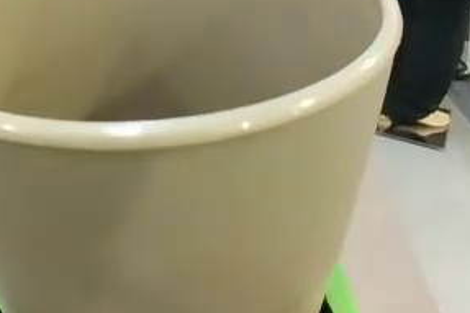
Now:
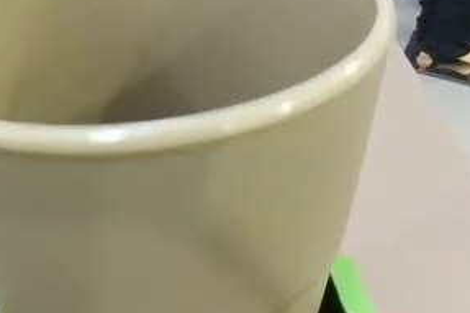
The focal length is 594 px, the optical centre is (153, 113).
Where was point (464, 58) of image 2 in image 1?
[423, 120]
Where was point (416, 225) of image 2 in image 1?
[367, 309]
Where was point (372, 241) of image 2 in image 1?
out of view
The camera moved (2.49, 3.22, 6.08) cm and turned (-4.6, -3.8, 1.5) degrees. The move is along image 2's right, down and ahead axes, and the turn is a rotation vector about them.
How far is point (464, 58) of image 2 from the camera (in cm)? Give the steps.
In image 1: (423, 120)
Lens distortion: too large to triangulate
Depth: about 194.9 cm
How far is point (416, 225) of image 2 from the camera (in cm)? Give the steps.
In image 1: (367, 309)
Lens distortion: too large to triangulate
Depth: about 25.2 cm
